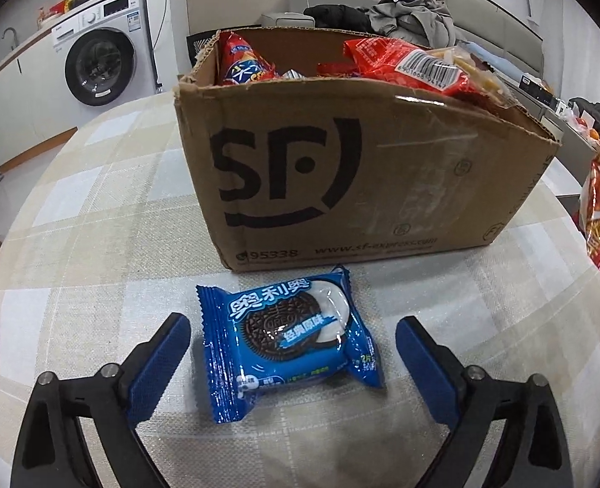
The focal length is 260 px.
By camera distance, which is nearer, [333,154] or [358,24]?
[333,154]

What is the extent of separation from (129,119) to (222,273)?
36.3cm

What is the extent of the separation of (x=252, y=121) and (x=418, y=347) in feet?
0.336

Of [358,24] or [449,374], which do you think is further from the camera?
[358,24]

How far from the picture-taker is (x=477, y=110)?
0.260 ft

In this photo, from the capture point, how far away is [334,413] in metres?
0.109

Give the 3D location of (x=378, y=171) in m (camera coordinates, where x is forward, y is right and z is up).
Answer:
(0.103, 0.033, 0.030)

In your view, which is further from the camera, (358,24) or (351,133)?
(358,24)

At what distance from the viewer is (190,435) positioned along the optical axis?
0.098 m

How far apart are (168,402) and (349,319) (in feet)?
0.349

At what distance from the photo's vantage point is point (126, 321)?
0.441 feet

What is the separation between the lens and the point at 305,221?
0.124 m

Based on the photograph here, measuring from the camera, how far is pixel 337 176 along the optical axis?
103 mm

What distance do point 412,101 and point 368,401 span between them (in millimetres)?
135

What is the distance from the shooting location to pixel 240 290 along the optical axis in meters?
0.154

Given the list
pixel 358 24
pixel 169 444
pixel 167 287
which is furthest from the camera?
pixel 358 24

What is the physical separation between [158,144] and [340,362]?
0.990 feet

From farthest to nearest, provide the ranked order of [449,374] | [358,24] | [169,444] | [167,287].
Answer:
[358,24] → [167,287] → [169,444] → [449,374]

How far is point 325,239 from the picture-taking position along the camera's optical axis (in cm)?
13.9

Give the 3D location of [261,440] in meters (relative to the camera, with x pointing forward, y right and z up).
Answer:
(0.100, -0.018, -0.095)

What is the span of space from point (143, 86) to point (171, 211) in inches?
69.33

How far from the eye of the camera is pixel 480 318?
0.141m

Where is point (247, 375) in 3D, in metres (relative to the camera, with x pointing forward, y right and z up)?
(0.103, -0.023, -0.058)
